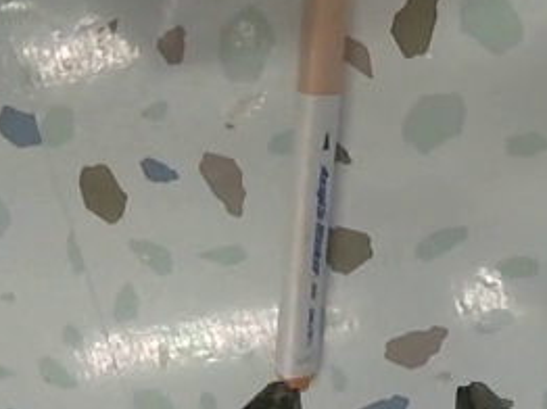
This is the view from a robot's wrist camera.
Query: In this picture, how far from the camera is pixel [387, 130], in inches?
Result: 9 inches
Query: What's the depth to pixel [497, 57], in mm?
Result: 226 millimetres
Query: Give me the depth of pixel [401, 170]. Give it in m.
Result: 0.24 metres
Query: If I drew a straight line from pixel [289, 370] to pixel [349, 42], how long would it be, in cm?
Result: 10 centimetres
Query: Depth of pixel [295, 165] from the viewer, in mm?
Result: 247 millimetres
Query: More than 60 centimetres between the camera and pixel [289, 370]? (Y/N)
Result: N
